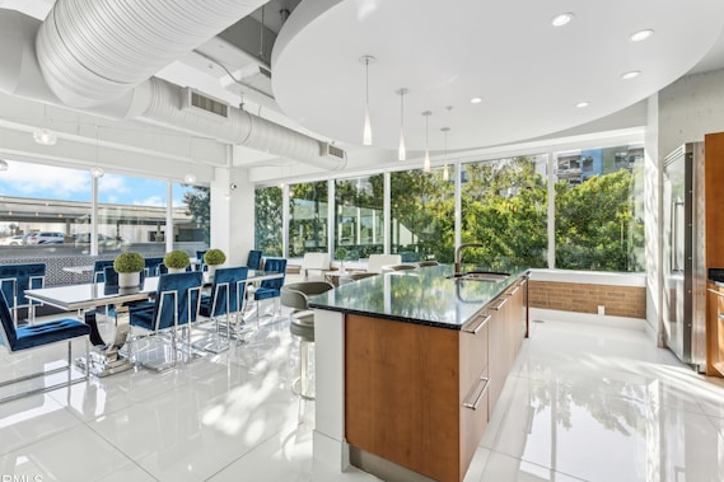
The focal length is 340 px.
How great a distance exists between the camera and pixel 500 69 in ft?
8.60

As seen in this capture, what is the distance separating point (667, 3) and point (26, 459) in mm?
4554

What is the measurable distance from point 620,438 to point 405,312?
70.2 inches

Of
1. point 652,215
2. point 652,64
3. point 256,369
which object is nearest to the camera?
point 652,64

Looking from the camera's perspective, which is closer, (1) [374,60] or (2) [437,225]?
(1) [374,60]

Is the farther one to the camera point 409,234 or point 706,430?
point 409,234

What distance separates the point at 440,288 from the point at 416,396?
103 centimetres

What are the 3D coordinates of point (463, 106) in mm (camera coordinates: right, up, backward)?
(1018, 1357, -3406)

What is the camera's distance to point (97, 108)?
10.3 feet

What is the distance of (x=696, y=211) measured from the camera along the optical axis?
10.7ft

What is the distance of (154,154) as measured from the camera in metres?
7.03

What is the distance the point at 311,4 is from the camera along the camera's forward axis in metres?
2.01

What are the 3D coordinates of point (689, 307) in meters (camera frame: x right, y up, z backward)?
(3.19, -0.64, -3.38)

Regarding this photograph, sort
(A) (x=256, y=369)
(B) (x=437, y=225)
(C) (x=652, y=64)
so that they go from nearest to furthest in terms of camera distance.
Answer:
(C) (x=652, y=64) → (A) (x=256, y=369) → (B) (x=437, y=225)

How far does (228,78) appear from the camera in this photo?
3.33 meters

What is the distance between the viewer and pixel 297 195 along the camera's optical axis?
27.4 feet

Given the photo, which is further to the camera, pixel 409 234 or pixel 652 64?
pixel 409 234

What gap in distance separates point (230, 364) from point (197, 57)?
9.71ft

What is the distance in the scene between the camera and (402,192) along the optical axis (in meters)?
6.81

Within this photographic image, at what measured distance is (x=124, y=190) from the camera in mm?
7067

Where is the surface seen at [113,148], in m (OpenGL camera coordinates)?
(-4.77, 1.79, -6.47)

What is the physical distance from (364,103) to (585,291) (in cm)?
416

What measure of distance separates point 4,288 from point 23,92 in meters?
3.15
